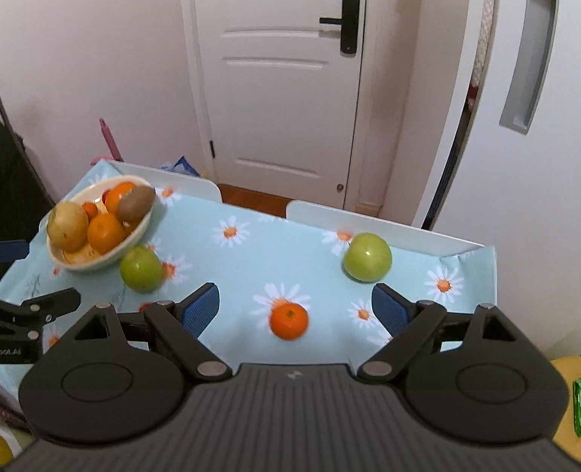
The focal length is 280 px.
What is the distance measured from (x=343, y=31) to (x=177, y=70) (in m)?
0.775

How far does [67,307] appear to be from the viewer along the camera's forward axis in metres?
0.156

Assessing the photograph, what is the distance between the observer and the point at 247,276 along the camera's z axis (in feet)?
1.085

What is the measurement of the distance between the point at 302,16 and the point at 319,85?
0.308 m

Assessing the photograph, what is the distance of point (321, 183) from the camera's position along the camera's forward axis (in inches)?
56.12

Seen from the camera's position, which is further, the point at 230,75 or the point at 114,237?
the point at 230,75

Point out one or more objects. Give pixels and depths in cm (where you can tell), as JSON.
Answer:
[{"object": "cream bowl", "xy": [139, 234], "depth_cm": 34.1}, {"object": "white cabinet", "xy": [535, 140]}, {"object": "green apple", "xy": [141, 270], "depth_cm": 28.3}]

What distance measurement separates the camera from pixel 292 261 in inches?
13.57

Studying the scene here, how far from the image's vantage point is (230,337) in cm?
27.7

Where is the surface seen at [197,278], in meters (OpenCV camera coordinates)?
(-0.113, 0.053, 0.327)

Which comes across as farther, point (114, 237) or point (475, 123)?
point (114, 237)

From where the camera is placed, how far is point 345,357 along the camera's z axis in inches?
10.31

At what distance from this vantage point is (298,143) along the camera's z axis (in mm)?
1296

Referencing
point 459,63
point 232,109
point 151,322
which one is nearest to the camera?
point 151,322

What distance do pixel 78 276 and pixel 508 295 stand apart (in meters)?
0.770

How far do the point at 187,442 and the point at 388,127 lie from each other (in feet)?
4.029

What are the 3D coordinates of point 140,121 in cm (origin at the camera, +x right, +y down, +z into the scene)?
(-64.0, -47.9, 100.5)

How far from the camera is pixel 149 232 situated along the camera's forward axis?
14.89 inches
